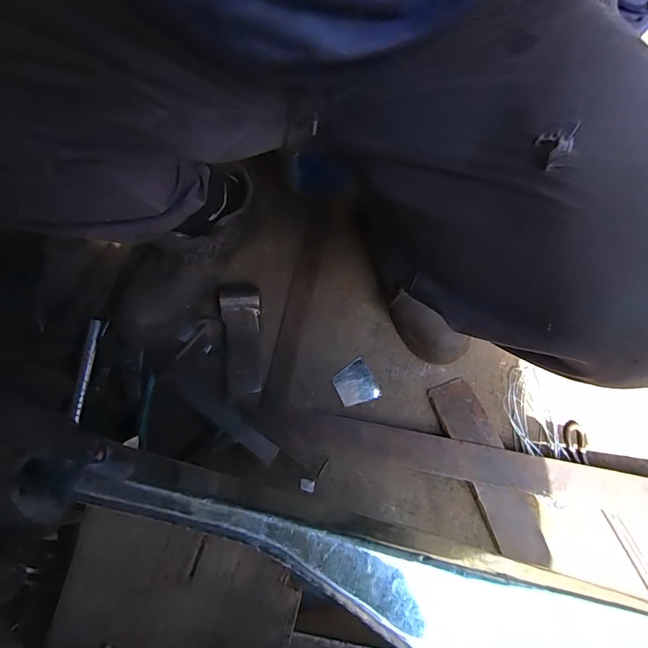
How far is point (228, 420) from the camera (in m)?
0.583
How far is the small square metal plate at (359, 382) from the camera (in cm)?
62.2
